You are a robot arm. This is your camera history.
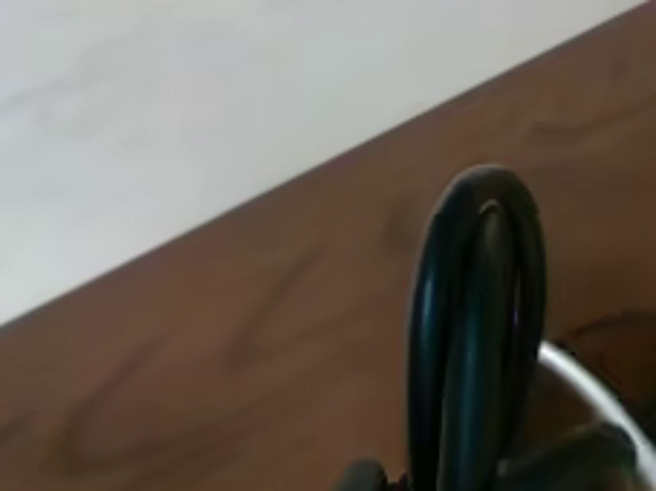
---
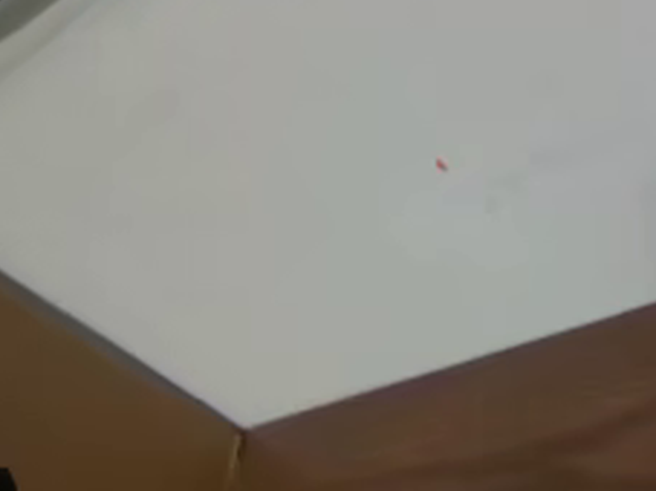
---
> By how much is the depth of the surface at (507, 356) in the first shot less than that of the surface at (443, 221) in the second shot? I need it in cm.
47.3
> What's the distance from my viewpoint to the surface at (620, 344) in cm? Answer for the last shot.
57.8
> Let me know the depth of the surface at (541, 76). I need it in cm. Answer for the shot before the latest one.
76.4
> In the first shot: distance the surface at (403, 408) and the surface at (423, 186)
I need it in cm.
19.2
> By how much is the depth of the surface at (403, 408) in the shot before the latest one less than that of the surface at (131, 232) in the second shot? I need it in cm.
11.4
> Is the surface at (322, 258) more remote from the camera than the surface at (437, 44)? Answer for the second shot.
yes
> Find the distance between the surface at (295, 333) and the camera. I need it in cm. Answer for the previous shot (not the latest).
57.3
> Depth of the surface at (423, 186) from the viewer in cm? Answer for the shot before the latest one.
66.8
